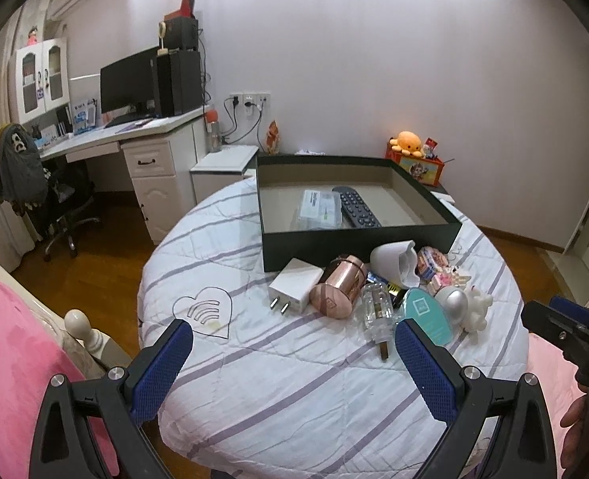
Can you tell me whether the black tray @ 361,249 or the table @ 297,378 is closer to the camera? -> table
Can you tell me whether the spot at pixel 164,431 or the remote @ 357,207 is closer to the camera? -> spot at pixel 164,431
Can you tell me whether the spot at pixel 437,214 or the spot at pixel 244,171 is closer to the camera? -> spot at pixel 437,214
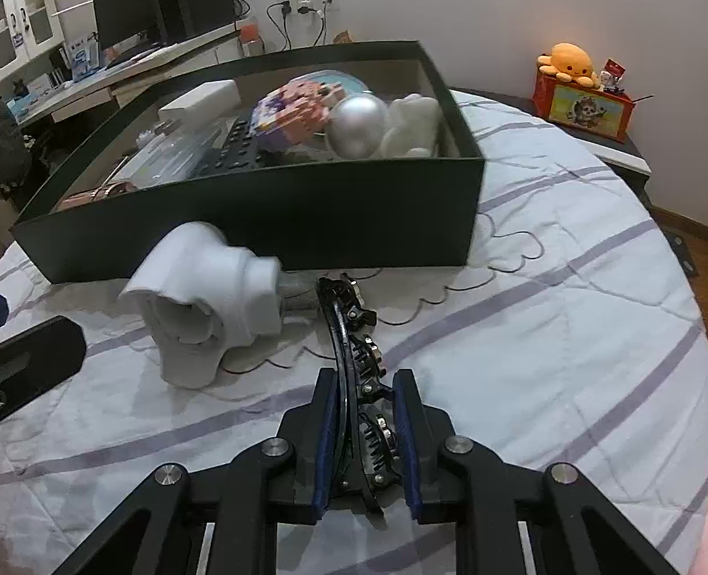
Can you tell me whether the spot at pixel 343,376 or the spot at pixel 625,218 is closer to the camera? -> spot at pixel 343,376
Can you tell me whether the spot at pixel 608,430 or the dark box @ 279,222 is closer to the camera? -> spot at pixel 608,430
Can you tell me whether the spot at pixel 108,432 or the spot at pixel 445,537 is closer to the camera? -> spot at pixel 445,537
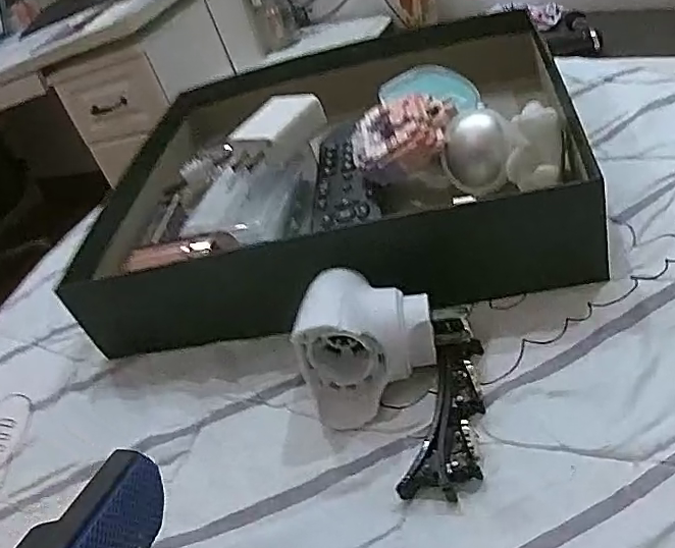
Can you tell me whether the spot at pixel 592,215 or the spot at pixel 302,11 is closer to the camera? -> spot at pixel 592,215
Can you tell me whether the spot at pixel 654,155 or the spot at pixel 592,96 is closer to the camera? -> spot at pixel 654,155
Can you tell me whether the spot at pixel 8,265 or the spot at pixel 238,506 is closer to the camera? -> spot at pixel 238,506
